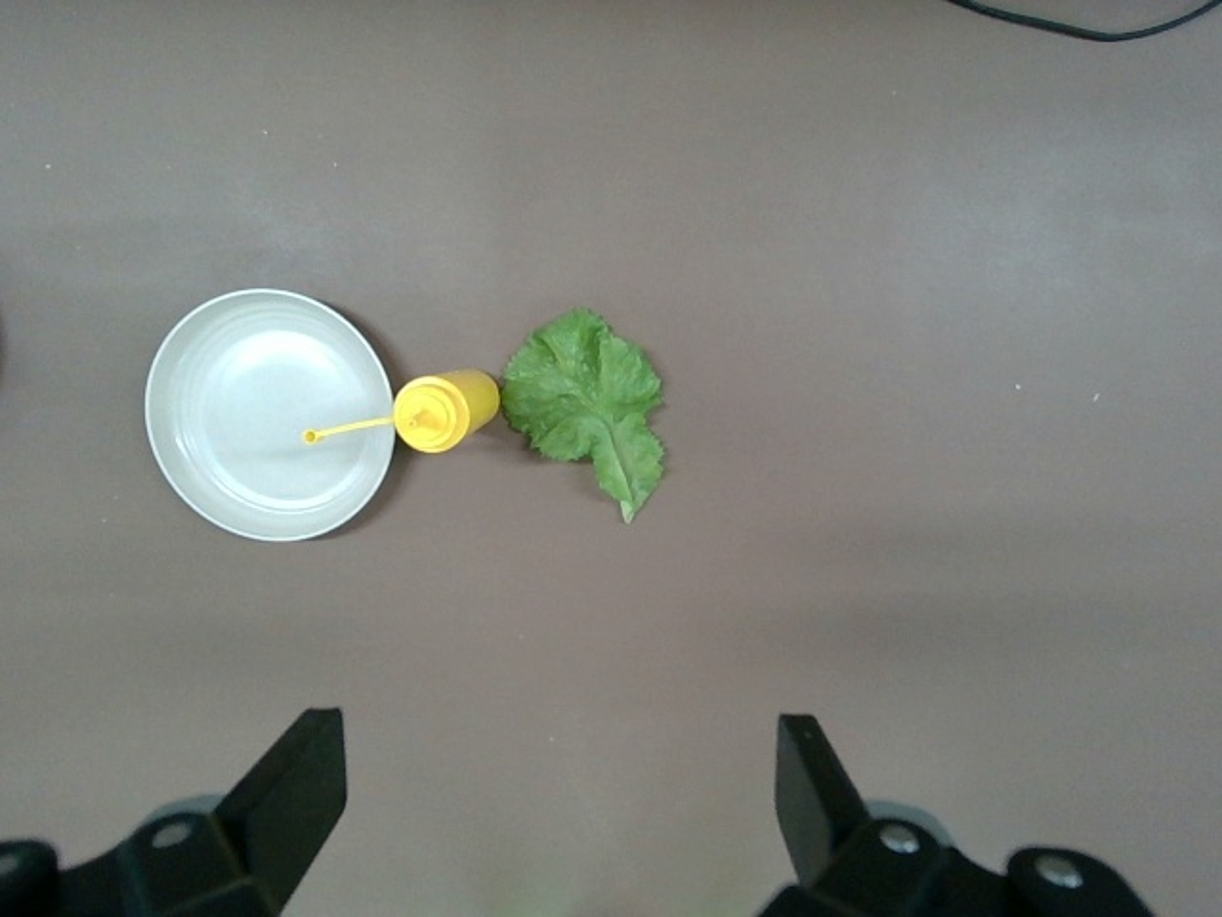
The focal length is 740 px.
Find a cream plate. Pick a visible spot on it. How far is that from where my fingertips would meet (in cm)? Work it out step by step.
Where the fingertips would meet: pixel (567, 730), depth ≈ 16.4 cm
Cream plate: pixel (260, 367), depth ≈ 59.0 cm
Ahead = object depth − fingertip depth = 59.0 − 16.4 = 42.6 cm
Right of the fingertips ≈ -27.4 cm
Down from the fingertips ≈ -13.5 cm
Straight-line distance = √(ahead² + right² + down²) = √(42.6² + (-27.4)² + (-13.5)²) = 52.4 cm
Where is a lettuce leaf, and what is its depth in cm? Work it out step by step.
Pixel: (583, 390)
Edge pixels: (523, 347), (662, 458)
Apparent size = √((662 − 523)² + (458 − 347)²) = 178 px
Real size ≈ 14.1 cm
Depth = focal length × real size ÷ apparent size = 740 × 14.1 ÷ 178 = 58.6 cm
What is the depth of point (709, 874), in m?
0.661
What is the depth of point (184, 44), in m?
0.560
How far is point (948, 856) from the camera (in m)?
0.103
